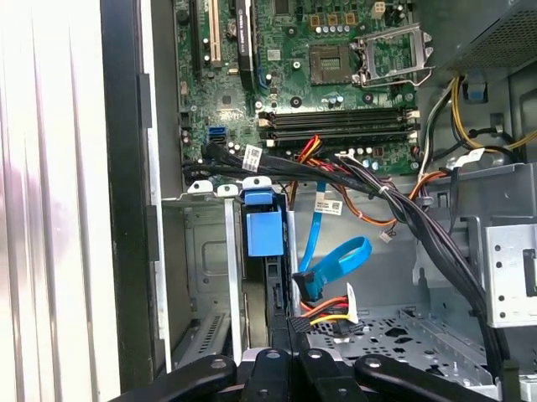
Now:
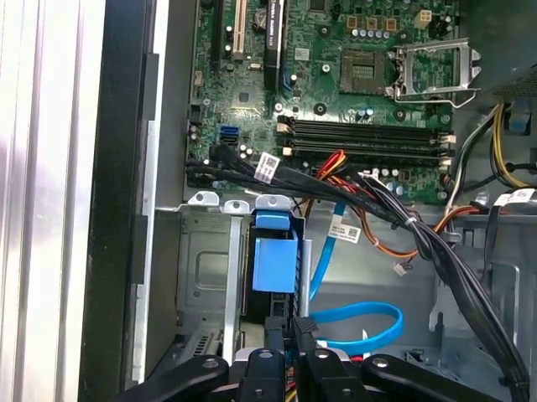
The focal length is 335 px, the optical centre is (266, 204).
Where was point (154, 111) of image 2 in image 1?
[151, 121]
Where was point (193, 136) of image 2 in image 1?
[185, 140]
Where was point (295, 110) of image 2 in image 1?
[274, 105]
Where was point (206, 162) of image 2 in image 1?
[200, 161]
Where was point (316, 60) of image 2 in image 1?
[287, 59]
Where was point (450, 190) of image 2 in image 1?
[421, 160]
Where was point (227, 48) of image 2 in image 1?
[206, 58]
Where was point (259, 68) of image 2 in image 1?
[237, 72]
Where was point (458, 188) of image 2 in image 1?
[428, 157]
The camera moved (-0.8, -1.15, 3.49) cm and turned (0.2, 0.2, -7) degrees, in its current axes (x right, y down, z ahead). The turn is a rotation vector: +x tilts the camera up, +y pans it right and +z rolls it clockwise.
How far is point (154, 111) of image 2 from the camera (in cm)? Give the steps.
Match in image 1: (151, 121)
Lens distortion: small
With the camera's turn undone = (151, 121) rotated by (-0.2, -0.2, 7) degrees = (161, 109)
Disparity in x = 161 - 154 = 7 px, too small to triangulate
Depth by eye ~ 15.5 cm
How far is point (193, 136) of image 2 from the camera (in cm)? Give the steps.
Match in image 1: (185, 140)
Lens distortion: small
With the camera's turn undone = (185, 140) rotated by (-0.2, -0.2, 7) degrees = (192, 132)
Disparity in y = 132 - 136 = -4 px, too small to triangulate
Depth by eye ~ 29.8 cm
